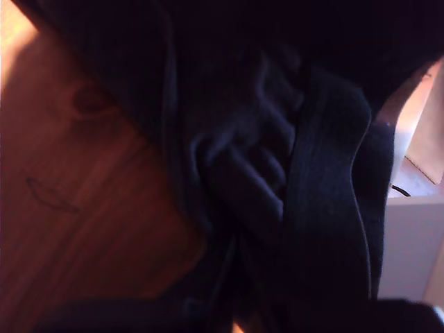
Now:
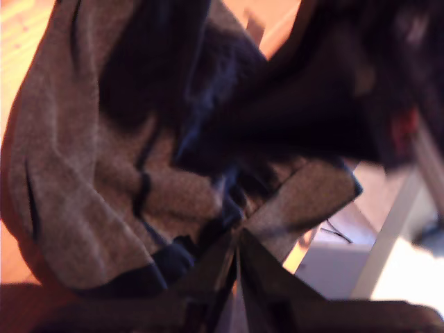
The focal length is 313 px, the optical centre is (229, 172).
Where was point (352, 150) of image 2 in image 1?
moved
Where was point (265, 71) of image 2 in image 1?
moved
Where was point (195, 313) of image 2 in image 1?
on the gripper
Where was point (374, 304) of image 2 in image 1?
on the gripper
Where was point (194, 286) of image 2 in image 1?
on the gripper
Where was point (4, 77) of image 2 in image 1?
out of view
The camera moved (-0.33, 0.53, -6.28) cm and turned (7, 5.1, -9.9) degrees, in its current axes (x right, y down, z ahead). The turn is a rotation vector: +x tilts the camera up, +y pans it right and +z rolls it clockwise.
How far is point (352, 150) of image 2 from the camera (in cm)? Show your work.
Same point in image 1: it moved, so can't triangulate
Depth by eye ~ 13.8 cm
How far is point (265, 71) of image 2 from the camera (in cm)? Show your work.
Same point in image 1: it moved, so can't triangulate
Depth by eye ~ 14.1 cm
